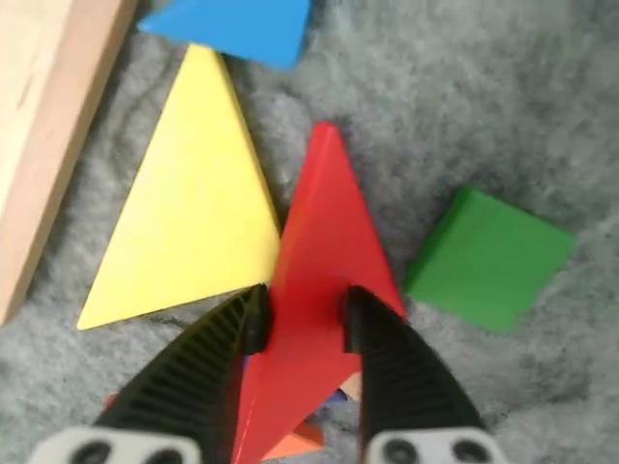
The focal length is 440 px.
### Pixel (x=195, y=217) is how far from the camera? [cm] Answer in JSON.
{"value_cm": 11.9}

### How far into the scene is pixel (x=577, y=348), counting from the camera? [cm] Answer in JSON.
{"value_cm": 14.0}

### Tell me how far it is between pixel (x=338, y=386) and pixel (x=577, y=348). [cm] Answer in JSON.
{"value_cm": 7.7}

